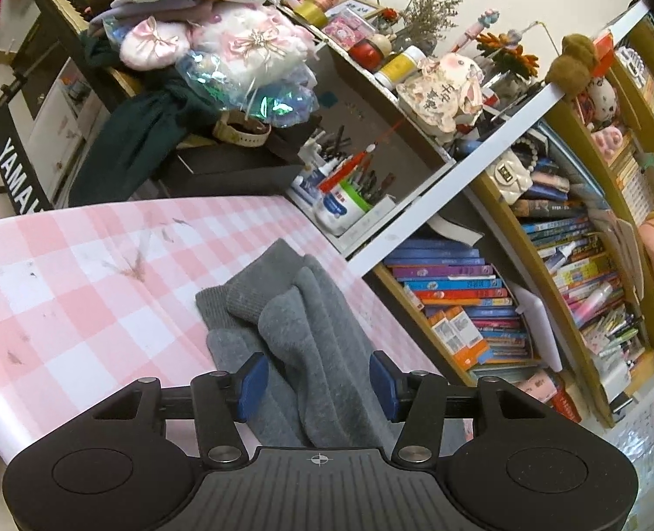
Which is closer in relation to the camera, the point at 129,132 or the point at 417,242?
the point at 129,132

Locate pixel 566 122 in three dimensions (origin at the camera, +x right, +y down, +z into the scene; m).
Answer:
(0.538, -0.330, 0.533)

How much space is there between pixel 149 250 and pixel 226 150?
0.838ft

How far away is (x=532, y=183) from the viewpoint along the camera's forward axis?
1.988 ft

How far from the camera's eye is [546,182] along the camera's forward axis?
23.11 inches

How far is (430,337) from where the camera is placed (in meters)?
0.656

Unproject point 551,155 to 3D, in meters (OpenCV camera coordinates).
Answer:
(0.496, -0.250, 0.564)

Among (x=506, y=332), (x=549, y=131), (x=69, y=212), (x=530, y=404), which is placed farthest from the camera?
(x=506, y=332)

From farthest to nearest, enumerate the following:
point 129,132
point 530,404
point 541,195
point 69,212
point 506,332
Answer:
point 506,332, point 541,195, point 129,132, point 69,212, point 530,404

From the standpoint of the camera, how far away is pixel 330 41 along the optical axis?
1.958 feet

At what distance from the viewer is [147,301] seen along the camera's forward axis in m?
0.164

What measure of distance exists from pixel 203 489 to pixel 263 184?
0.481 m

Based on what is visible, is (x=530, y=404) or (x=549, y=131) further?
(x=549, y=131)

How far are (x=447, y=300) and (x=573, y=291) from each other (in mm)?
357

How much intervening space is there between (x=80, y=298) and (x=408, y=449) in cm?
15.4

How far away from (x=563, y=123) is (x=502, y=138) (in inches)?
8.41

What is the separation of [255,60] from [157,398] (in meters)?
0.410

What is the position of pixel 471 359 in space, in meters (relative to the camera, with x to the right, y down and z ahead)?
(0.328, 0.209, 0.661)

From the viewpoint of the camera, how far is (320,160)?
2.448ft

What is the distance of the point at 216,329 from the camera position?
0.190 m

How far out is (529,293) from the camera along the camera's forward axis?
0.617 m

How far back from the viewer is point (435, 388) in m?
0.090

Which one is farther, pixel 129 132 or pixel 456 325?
pixel 456 325
